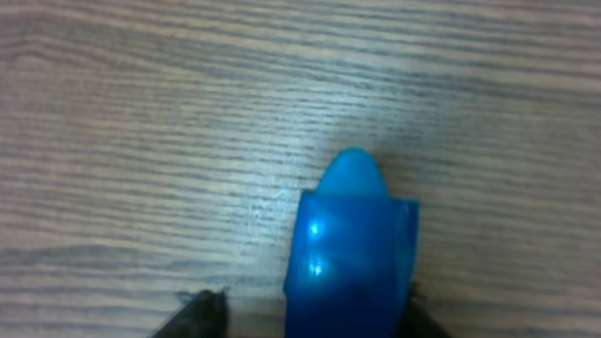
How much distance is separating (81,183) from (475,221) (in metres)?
0.171

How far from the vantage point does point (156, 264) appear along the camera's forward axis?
0.168m

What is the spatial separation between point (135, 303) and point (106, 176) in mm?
58

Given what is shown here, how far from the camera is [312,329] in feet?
0.240

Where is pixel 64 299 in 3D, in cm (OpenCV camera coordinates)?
(-10.7, 6.0, 17.4)

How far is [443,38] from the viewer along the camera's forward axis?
0.498 feet

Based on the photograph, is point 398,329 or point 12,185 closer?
point 398,329

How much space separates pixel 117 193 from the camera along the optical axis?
0.558 ft

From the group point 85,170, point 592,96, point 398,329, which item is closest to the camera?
point 398,329

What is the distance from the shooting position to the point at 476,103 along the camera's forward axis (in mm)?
150

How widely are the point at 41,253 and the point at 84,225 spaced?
25 millimetres

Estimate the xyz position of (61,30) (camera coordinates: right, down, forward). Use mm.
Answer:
(-107, -62, 173)

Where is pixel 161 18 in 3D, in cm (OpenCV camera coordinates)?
(-6.0, -6.6, 16.7)

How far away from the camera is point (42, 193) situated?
0.573 feet

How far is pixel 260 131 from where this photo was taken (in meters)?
0.161

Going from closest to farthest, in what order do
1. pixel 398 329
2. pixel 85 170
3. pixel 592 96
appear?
pixel 398 329
pixel 592 96
pixel 85 170

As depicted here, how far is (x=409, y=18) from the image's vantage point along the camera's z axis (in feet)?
0.503

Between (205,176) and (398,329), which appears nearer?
(398,329)

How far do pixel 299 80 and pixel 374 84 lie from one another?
0.031 meters

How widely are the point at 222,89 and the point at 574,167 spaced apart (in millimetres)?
146

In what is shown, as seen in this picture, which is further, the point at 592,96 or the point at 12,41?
the point at 12,41

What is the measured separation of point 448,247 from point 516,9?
0.099m

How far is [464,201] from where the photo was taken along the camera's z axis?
0.495 ft
